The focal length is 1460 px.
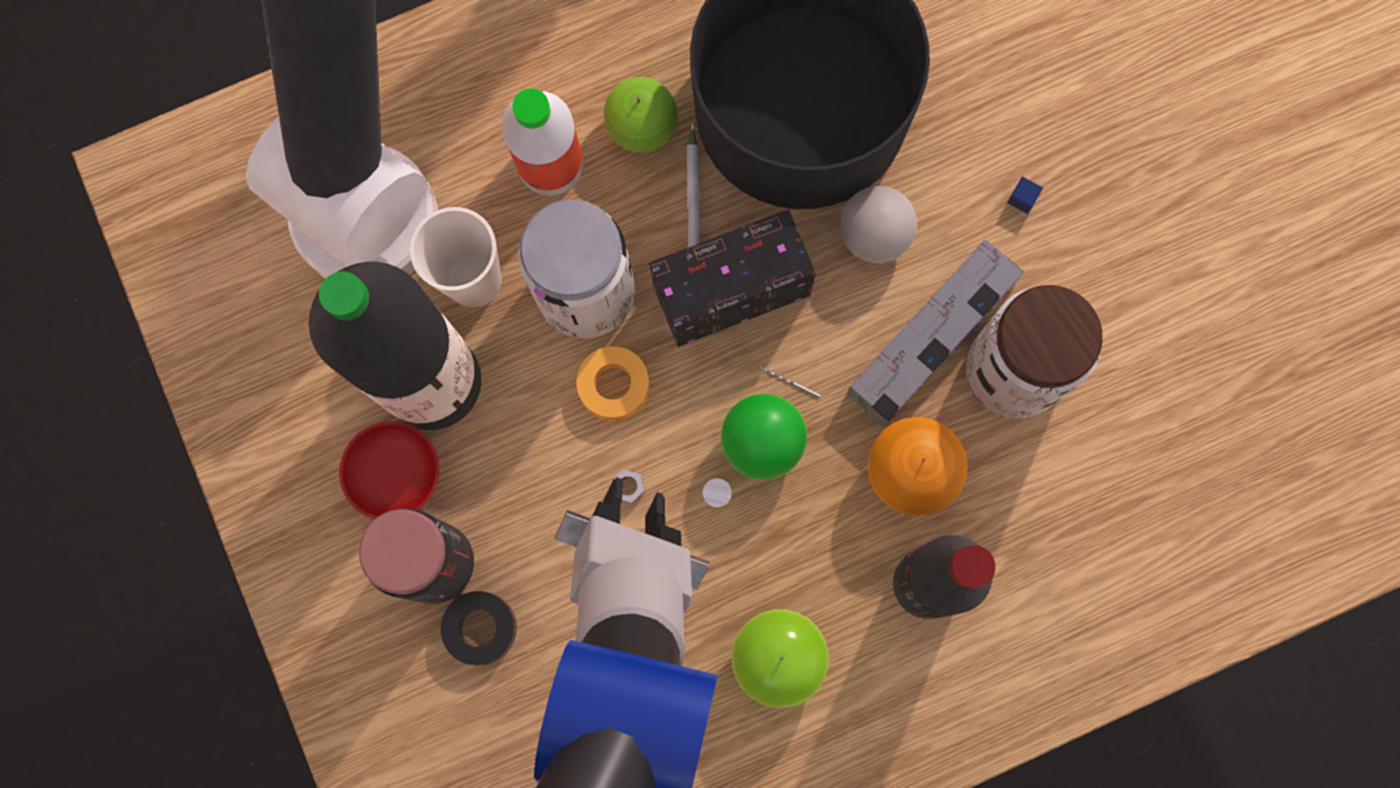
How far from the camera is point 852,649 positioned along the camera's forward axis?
4.052 ft

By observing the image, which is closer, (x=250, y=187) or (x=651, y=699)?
(x=651, y=699)

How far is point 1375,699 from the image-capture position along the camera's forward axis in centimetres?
204.6

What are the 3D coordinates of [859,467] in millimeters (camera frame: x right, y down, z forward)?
(138, 64, 1263)

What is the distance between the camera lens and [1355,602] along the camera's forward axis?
1.236 meters

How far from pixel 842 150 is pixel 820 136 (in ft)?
0.078

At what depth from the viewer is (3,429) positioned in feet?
7.036

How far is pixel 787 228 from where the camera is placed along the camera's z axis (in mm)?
1221

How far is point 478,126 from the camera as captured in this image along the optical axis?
1.325 metres

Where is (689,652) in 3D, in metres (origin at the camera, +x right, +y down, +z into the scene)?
(-0.009, 0.220, 1.237)

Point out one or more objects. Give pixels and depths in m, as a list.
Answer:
- pot (806,93): 1.322 m
- ball (878,224): 1.235 m

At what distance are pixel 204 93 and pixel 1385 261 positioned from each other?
1698 mm

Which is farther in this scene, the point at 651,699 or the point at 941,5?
the point at 941,5

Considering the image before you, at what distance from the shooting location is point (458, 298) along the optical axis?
48.85 inches

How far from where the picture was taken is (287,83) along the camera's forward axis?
102.8 centimetres

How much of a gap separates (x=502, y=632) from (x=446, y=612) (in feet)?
0.166

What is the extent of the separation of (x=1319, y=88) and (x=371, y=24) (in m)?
0.850

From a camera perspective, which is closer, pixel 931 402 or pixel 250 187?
pixel 250 187
